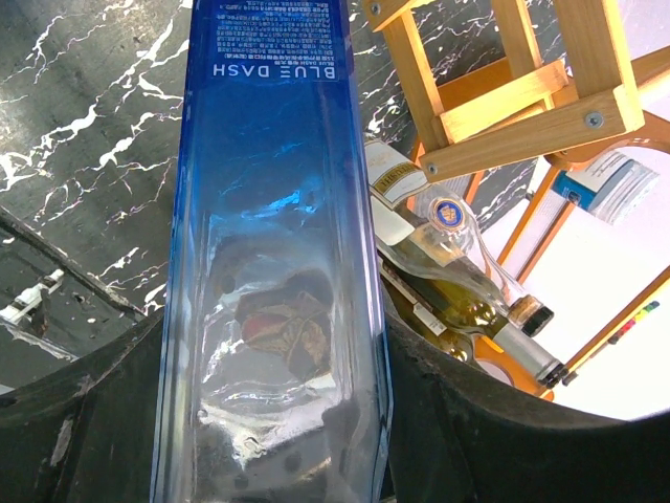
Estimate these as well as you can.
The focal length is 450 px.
Identify whichever of the spot at pixel <123, 140> and the spot at pixel <386, 187> lies farther from the camera. the spot at pixel <386, 187>
Judge whether the spot at pixel <350, 409> lies more than 30 cm away from the camera. no
How do the spot at pixel <46, 331> and the spot at pixel <208, 146> compare, which is closer to the camera? the spot at pixel <208, 146>
please estimate depth for the spot at pixel <374, 92> about 46.6 cm
